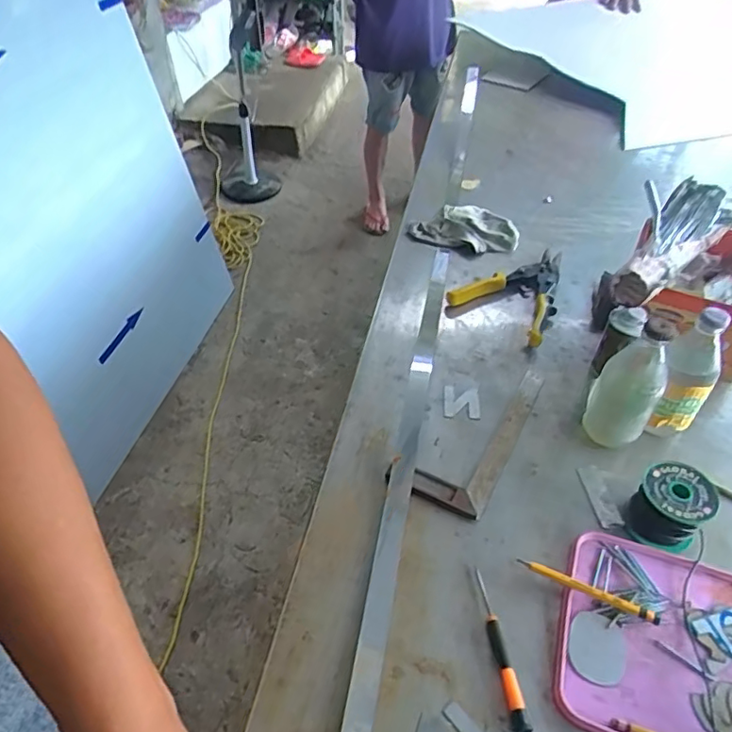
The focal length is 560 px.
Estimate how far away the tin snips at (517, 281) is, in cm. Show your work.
Endpoints: (445, 298), (554, 298)
Actual size ≈ 17.0 cm
Apparent size = 554 - 445 = 109 px
Distance from the camera = focal length * actual size / apparent size = 560 * 17.0 / 109 = 87.3 cm
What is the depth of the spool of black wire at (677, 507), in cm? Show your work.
Endpoints: (693, 467), (646, 545)
Actual size ≈ 9.4 cm
Apparent size = sqrt((693 - 646)^2 + (545 - 467)^2) = 91 px
Distance from the camera = focal length * actual size / apparent size = 560 * 9.4 / 91 = 57.8 cm
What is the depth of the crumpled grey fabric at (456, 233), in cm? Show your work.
Endpoints: (410, 223), (518, 245)
Actual size ≈ 19.4 cm
Apparent size = sqrt((518 - 410)^2 + (245 - 223)^2) = 110 px
Distance from the camera = focal length * actual size / apparent size = 560 * 19.4 / 110 = 98.8 cm
